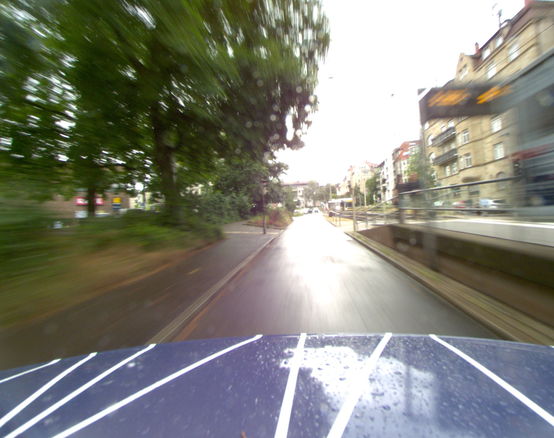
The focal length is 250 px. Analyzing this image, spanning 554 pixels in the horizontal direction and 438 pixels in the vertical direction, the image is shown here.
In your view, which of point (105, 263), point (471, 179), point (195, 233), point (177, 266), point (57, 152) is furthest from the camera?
point (471, 179)

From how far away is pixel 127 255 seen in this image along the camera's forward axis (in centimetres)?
681

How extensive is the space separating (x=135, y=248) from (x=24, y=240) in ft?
7.58

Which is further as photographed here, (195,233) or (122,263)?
(195,233)

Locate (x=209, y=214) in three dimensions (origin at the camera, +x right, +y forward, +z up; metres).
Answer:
(-4.97, 19.91, 0.34)

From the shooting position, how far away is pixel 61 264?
5138mm

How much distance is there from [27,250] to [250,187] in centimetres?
2239

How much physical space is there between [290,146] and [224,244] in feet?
17.7

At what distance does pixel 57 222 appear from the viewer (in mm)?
5141

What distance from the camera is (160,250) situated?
26.1ft

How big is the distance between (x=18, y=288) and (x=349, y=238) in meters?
10.2

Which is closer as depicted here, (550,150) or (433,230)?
(550,150)

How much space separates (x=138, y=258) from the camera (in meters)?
6.80

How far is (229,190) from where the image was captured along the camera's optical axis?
32035 mm

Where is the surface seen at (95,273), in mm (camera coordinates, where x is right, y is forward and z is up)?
(-3630, 5617, -1085)

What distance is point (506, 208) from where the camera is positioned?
9.98 ft

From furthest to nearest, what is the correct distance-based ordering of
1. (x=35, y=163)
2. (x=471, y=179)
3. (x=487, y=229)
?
(x=471, y=179) → (x=35, y=163) → (x=487, y=229)

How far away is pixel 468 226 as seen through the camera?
223 inches

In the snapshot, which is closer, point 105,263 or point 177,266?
point 105,263

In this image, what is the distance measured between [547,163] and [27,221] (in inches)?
292

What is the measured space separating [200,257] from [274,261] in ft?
9.14

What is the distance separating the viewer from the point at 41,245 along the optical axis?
5.61 m

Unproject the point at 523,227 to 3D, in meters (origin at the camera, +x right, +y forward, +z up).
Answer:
(3.02, 2.77, -0.11)
